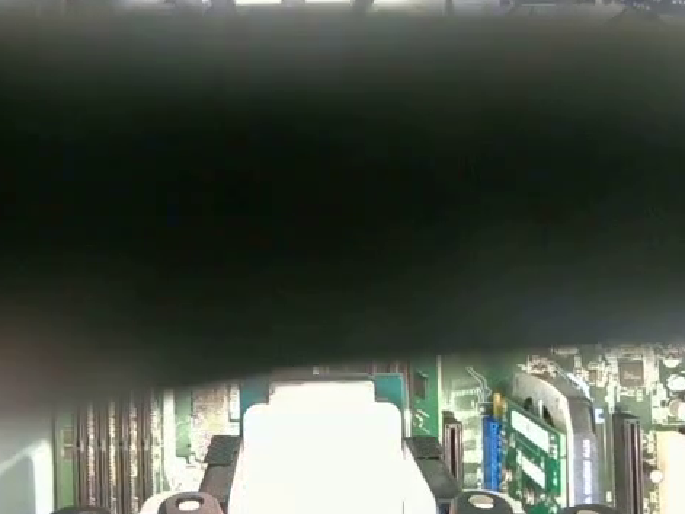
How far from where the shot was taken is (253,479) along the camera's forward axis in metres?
0.179

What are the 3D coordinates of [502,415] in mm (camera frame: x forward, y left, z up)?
(261, -69, -69)

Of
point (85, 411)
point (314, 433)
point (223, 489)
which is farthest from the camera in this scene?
point (85, 411)

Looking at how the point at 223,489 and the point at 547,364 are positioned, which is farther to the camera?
the point at 547,364

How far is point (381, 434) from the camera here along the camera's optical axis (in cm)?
18.5

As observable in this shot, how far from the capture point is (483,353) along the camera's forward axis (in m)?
0.278

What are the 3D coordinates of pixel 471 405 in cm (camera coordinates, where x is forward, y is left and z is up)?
(27.8, -6.0, -6.9)

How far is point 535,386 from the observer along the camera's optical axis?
0.771 feet

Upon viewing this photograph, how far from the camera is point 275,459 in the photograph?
18.0 centimetres

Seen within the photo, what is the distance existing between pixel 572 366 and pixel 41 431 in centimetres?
24.9

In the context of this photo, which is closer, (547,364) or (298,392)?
(298,392)

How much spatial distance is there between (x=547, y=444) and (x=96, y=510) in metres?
0.159

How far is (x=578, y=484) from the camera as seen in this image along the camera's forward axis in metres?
0.211

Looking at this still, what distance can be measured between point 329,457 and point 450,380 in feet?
0.360

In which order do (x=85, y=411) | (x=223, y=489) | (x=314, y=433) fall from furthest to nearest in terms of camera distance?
(x=85, y=411), (x=314, y=433), (x=223, y=489)

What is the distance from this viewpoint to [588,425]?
0.696ft

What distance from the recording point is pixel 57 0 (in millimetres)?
266

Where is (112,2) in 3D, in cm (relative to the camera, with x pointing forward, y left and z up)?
(27.9, 11.7, 13.0)

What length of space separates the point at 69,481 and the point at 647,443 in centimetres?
27.2

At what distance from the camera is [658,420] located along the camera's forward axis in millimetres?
285

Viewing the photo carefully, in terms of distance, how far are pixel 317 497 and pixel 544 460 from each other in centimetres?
9.1

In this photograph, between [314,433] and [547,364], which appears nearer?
[314,433]
